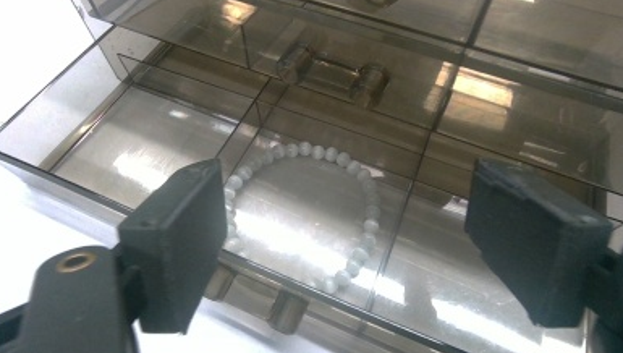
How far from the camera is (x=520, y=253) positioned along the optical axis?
72 millimetres

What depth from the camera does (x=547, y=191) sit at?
0.071 metres

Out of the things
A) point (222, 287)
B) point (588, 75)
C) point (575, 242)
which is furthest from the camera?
point (222, 287)

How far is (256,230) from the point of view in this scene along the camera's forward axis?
5.40 inches

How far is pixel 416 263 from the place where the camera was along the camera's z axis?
0.426 ft

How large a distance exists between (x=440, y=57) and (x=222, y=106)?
10.8cm

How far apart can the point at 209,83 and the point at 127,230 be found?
13.1 cm

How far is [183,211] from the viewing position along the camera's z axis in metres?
0.068

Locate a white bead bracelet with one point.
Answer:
(360, 256)

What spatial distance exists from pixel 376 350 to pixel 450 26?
0.330 ft

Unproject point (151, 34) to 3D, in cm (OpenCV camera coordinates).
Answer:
(-6.4, -5.6, 14.2)

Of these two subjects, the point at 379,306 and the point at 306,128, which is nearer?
the point at 379,306

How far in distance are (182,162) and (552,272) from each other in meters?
0.138

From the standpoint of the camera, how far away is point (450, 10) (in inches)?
3.39

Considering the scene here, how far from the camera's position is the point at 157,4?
12.7 cm

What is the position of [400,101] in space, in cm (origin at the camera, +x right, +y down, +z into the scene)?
(2.9, -2.4, 11.3)

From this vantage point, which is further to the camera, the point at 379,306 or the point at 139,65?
the point at 139,65

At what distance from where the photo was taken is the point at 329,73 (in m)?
0.115
